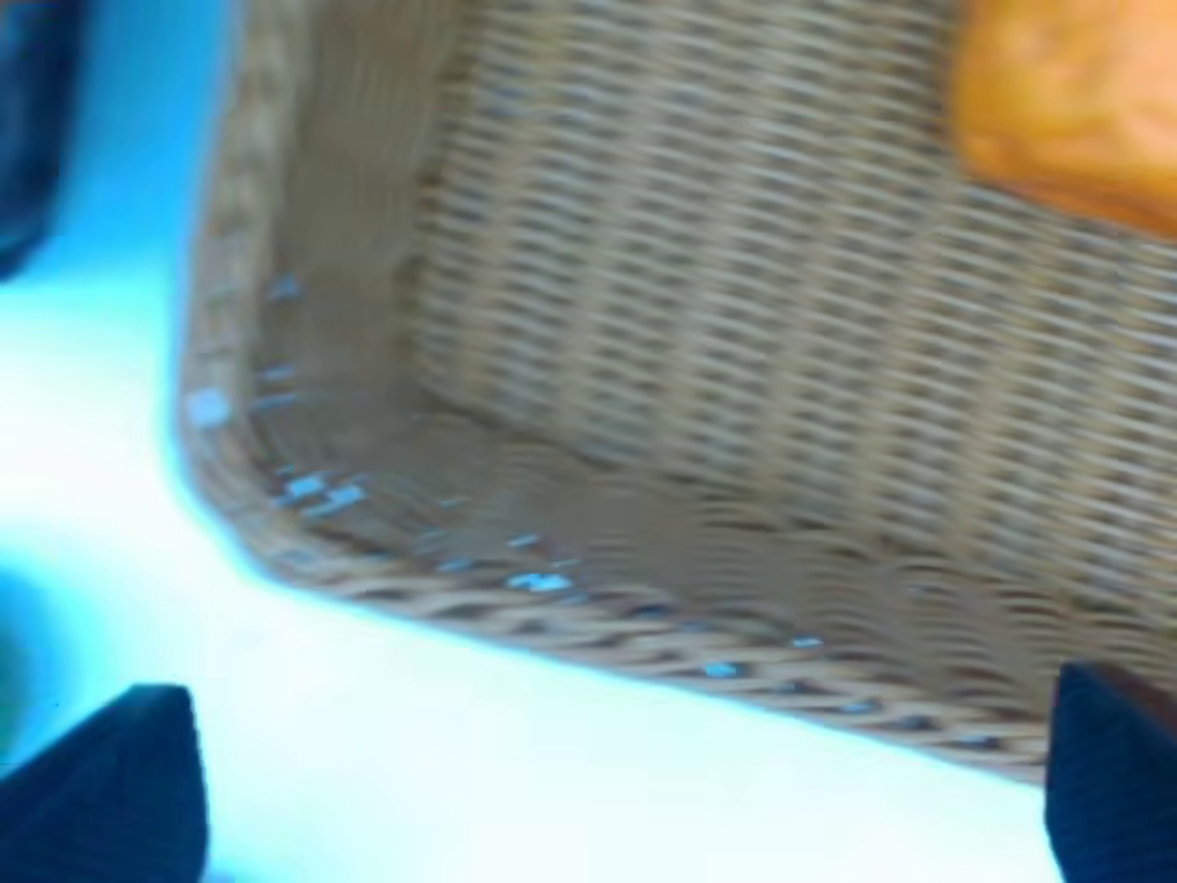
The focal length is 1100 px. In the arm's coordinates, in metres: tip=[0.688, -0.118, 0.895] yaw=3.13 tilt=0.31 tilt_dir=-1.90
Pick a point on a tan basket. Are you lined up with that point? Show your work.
Tan basket: at (622, 344)
Where the gripper would land: (555, 546)
Gap right in the picture ≈ 0.020 m
Gap up in the picture ≈ 0.041 m
Picture right, in the arm's axes = (cos(yaw), sin(yaw)) = (cos(3.13), sin(3.13)) = (-1.000, 0.012)
Picture up, in the arm's axes = (-sin(yaw), cos(yaw)) = (-0.012, -1.000)
Move = gap right * picture right + gap up * picture up = 0.020 * (-1.000, 0.012) + 0.041 * (-0.012, -1.000) = (-0.020, -0.041) m
Target = tip + move = (0.688, -0.118) + (-0.020, -0.041) = (0.668, -0.159) m
Distance to move = sqrt((-0.020)^2 + (-0.041)^2) = 0.046 m
Lined up (within 0.02 m)? 0.046 >= 0.02, so no
